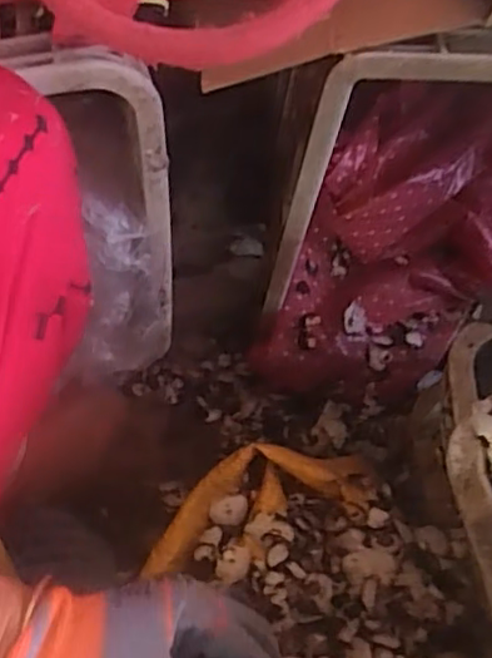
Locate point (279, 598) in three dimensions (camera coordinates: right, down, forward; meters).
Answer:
(0.027, 0.205, 0.531)

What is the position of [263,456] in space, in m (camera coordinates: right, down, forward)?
(0.014, 0.102, 0.567)

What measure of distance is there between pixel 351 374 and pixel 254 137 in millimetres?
359

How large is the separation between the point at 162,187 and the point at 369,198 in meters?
0.249

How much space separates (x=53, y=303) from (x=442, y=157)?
0.463 meters

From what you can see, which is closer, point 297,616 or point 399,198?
point 297,616

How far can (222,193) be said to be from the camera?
2.742 feet

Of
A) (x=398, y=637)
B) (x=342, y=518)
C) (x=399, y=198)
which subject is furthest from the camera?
(x=399, y=198)

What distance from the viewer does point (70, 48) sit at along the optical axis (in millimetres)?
427

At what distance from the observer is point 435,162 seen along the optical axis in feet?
2.348

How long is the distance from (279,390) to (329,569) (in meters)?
0.285

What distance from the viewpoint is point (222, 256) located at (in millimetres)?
807

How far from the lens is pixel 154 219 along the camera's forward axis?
52.8cm

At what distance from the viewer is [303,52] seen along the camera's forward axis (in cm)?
45.5

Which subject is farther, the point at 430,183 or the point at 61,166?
the point at 430,183

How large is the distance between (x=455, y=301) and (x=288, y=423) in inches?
8.12

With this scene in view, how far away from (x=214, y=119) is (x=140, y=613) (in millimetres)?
721

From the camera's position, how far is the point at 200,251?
0.837 m

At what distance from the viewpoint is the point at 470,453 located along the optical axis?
0.379m

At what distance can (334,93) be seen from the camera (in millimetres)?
462

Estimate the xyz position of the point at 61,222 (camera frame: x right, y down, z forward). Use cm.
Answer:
(-9.3, -5.3, 36.7)

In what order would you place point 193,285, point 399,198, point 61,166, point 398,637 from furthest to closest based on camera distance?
1. point 193,285
2. point 399,198
3. point 398,637
4. point 61,166

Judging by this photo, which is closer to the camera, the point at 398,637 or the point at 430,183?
the point at 398,637
